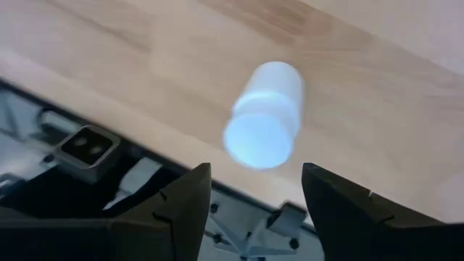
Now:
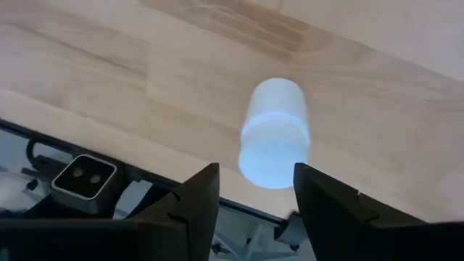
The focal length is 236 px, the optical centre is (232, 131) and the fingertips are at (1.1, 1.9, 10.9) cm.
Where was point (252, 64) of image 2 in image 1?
[253, 46]
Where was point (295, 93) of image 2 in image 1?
[293, 78]
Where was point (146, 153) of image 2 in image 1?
[145, 129]
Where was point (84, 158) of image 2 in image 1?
[88, 129]
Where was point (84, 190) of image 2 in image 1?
[86, 157]
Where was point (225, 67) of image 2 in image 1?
[226, 47]
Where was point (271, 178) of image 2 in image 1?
[259, 157]
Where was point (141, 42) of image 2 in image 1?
[146, 16]
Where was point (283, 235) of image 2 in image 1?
[274, 225]
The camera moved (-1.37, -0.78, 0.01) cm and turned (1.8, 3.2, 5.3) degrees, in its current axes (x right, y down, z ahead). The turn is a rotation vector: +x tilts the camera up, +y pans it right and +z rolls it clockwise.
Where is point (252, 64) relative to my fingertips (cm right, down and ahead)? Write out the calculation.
In image 1: (253, 46)
Lens distortion: small
With the camera's turn undone = (253, 46) rotated by (-1.8, -3.2, -5.3) degrees = (232, 54)
Shift in x = 232 − 252 = -20 px
Pixels from centre = 232 − 232 = 0 px
Depth = (focal length × move right − pixels from centre × move ahead) ÷ shift = (236 × (-1.37) − 0 × 0.01) ÷ (-20) = (-323.32 − 0) ÷ (-20) = -323.32 ÷ (-20) = 16.2 cm
Right of the camera = (x − centre x) × depth ÷ focal length = (252 − 232) × 16.2 ÷ 236 = 1.4 cm
Down from the camera = (y − centre y) × depth ÷ focal length = (64 − 131) × 16.2 ÷ 236 = -4.6 cm
From the fingertips = (right, down, depth) − fingertips = (1.4, -4.6, 16.2) − (1.1, 1.9, 10.9) = (0.3, -6.5, 5.3) cm
If I closed now, would that point be between the fingertips? no
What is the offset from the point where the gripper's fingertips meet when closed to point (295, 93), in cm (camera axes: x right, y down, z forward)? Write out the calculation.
In image 1: (293, 78)
Lens distortion: small
With the camera's turn undone = (293, 78) rotated by (-1.8, -3.2, -5.3) degrees = (274, 82)
Shift in x = 274 − 295 = -21 px
Pixels from centre = 274 − 232 = 42 px
Depth = (focal length × move right − pixels from centre × move ahead) ÷ shift = (236 × (-1.37) − 42 × 0.01) ÷ (-21) = (-323.32 − 0.42) ÷ (-21) = -323.74 ÷ (-21) = 15.4 cm
Right of the camera = (x − centre x) × depth ÷ focal length = (295 − 232) × 15.4 ÷ 236 = 4.1 cm
Down from the camera = (y − centre y) × depth ÷ focal length = (93 − 131) × 15.4 ÷ 236 = -2.5 cm
From the fingertips = (right, down, depth) − fingertips = (4.1, -2.5, 15.4) − (1.1, 1.9, 10.9) = (3.0, -4.4, 4.5) cm
If I closed now, would that point be between the fingertips? no
